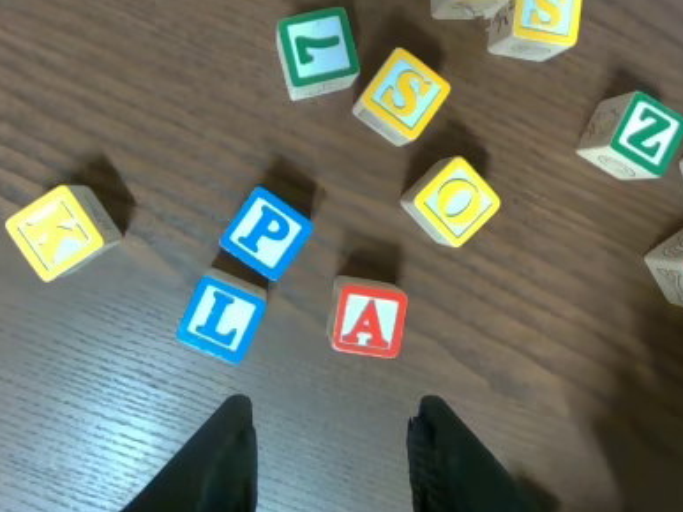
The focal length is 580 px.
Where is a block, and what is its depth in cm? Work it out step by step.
Location: (64, 232)
Opposite edges: (25, 255), (100, 205)
Span in pixels = sqrt((100 - 25)^2 + (255 - 205)^2) = 90 px
Real span: about 3.6 cm
Depth = focal length * real span / span in pixels = 580 * 3.6 / 90 = 23.2 cm
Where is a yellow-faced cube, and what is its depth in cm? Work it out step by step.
Location: (452, 202)
Opposite edges: (426, 176), (478, 228)
Span in pixels = sqrt((478 - 426)^2 + (228 - 176)^2) = 74 px
Real span: about 3.2 cm
Depth = focal length * real span / span in pixels = 580 * 3.2 / 74 = 25.1 cm
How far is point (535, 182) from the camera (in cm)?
28.4
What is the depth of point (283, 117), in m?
0.27
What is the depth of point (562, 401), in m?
0.29
